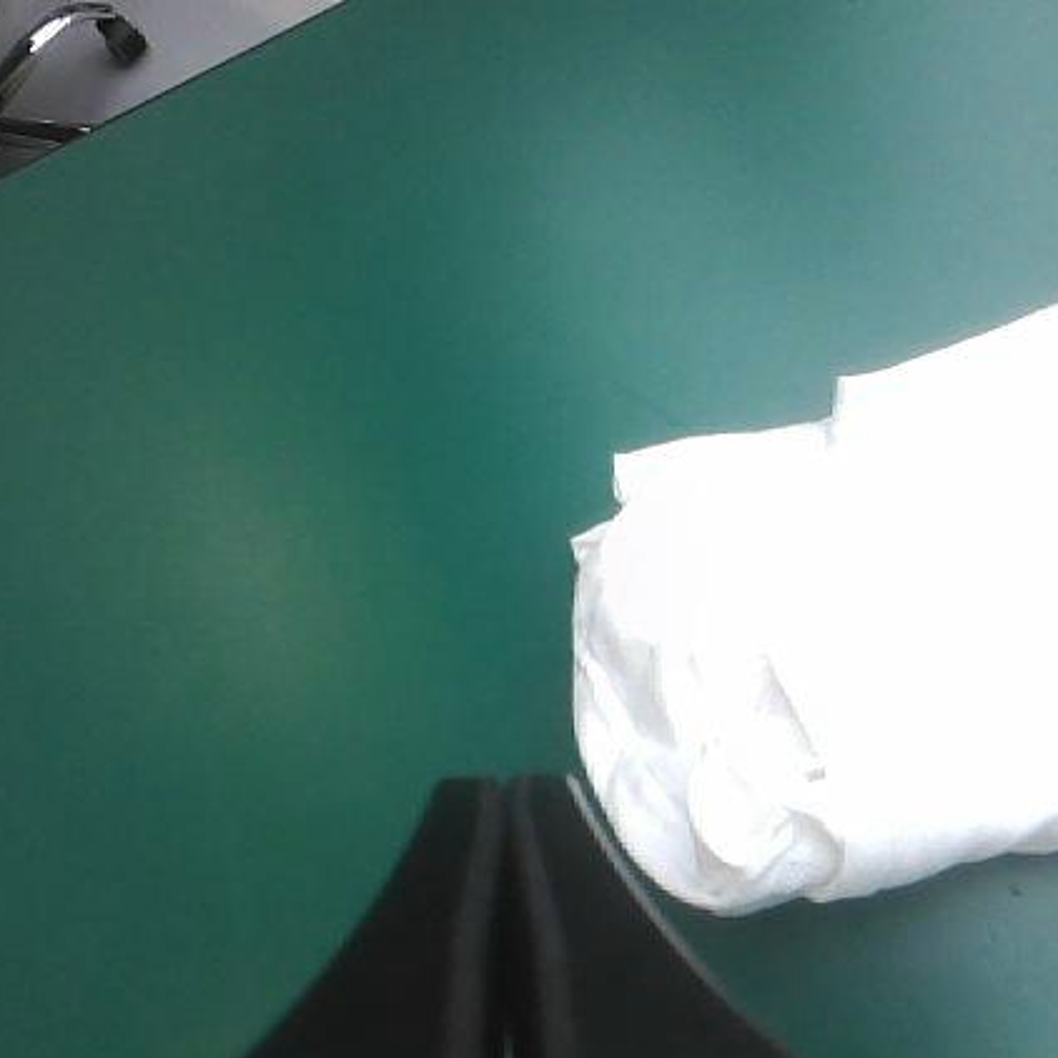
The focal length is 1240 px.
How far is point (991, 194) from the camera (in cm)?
45.5
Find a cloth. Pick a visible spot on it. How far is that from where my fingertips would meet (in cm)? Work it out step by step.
Where the fingertips would meet: pixel (512, 865), depth ≈ 12.0 cm
Cloth: pixel (976, 615), depth ≈ 40.8 cm
Forward = object depth − fingertip depth = 40.8 − 12.0 = 28.8 cm
Right of the fingertips ≈ 15.6 cm
Down from the fingertips ≈ -0.7 cm
Distance = √(forward² + right² + down²) = √(28.8² + 15.6² + (-0.7)²) = 32.8 cm
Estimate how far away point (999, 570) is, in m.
0.410
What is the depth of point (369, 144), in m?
0.561
